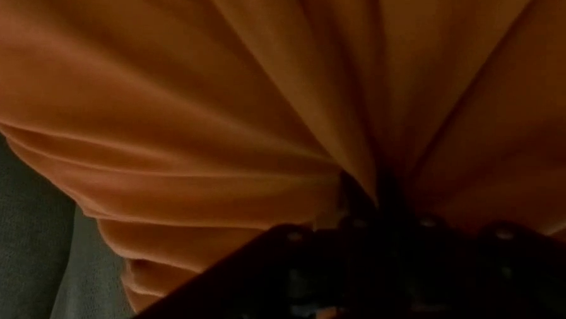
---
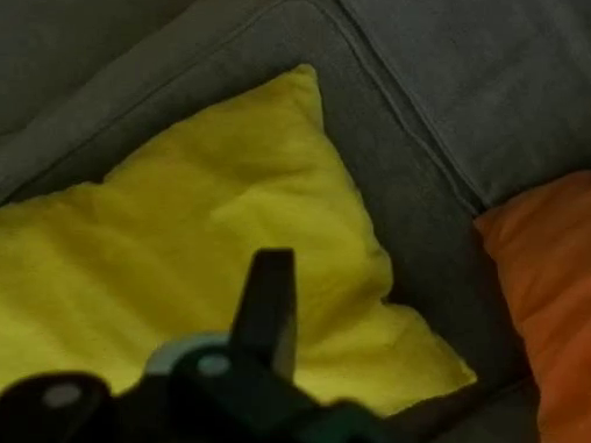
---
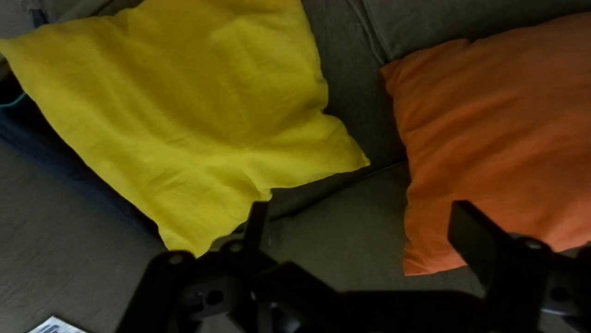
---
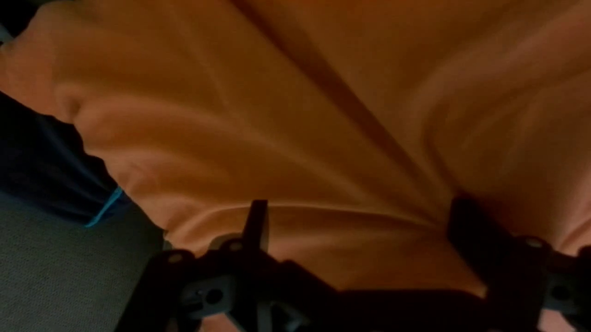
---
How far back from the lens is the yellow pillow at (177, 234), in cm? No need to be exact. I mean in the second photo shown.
82
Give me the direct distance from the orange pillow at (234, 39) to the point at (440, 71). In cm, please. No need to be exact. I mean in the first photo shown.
6
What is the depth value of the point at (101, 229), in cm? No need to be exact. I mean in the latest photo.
44
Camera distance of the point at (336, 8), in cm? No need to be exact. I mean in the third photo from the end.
85
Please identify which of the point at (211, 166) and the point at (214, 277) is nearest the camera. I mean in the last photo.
point at (214, 277)
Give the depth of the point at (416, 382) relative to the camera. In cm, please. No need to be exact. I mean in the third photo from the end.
85
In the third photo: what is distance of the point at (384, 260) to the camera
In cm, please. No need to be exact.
61
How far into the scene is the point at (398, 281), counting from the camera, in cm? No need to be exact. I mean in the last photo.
16
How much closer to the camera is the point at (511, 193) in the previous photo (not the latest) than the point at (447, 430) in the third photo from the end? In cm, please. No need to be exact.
59
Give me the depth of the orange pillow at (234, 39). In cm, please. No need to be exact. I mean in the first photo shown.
14
